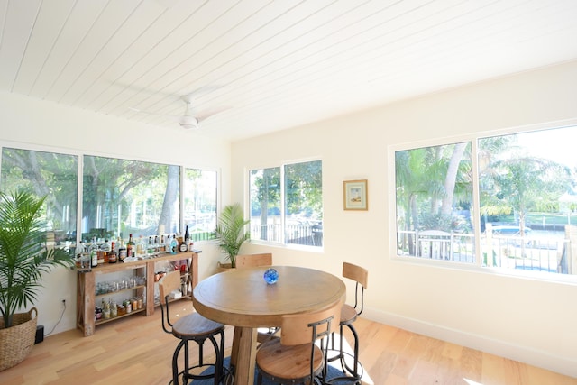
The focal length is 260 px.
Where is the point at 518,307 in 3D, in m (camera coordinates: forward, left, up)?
(2.39, -2.13, -1.07)

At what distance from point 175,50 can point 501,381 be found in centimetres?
370

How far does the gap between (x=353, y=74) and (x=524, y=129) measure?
1697 millimetres

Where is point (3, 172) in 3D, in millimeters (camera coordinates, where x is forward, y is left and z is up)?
(2744, 3032, 211)

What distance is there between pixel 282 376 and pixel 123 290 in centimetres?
279

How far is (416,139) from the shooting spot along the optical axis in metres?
2.97

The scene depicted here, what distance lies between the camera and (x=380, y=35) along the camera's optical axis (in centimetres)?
183

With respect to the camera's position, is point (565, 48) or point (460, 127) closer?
point (565, 48)

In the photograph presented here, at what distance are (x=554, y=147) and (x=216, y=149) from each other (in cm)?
450

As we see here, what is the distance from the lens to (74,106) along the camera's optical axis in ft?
10.3

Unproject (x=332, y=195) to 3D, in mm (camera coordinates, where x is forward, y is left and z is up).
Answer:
(3652, -618, -38)

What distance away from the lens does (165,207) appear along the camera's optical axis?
4.07 meters

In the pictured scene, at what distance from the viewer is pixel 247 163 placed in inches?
187

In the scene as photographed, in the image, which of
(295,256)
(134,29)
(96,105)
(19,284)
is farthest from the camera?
(295,256)

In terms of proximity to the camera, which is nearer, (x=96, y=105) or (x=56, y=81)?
(x=56, y=81)

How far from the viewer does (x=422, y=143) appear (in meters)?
2.98

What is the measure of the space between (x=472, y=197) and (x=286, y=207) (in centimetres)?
256

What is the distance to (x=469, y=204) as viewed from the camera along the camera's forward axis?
274 centimetres

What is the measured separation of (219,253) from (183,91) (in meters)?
2.96

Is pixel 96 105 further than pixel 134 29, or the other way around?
pixel 96 105

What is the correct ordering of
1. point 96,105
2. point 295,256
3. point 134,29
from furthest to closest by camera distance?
point 295,256 > point 96,105 > point 134,29

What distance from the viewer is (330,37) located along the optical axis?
1843 millimetres

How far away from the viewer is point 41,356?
252 centimetres
